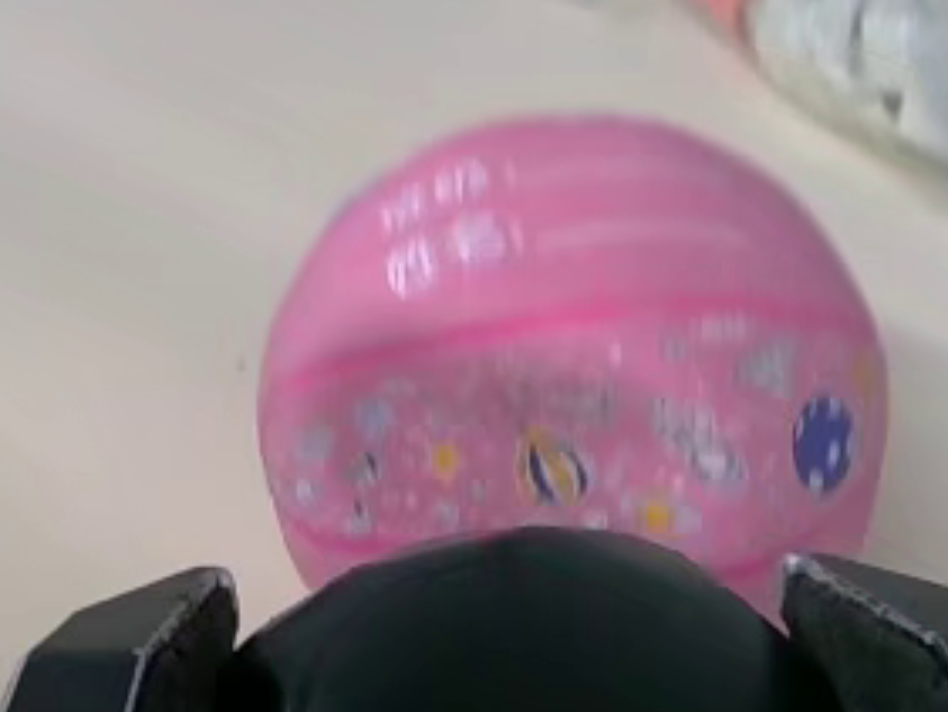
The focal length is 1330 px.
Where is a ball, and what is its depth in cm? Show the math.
Position in the image: (575, 322)
Endpoints: (267, 339), (886, 375)
Span in pixels = √((886 − 267)² + (375 − 339)²) = 620 px
True span ≈ 15.6 cm
Distance from the camera = focal length × true span / span in pixels = 1330 × 15.6 / 620 = 33.5 cm
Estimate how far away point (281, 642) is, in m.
0.09
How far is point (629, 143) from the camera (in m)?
0.32
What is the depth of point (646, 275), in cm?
30.0
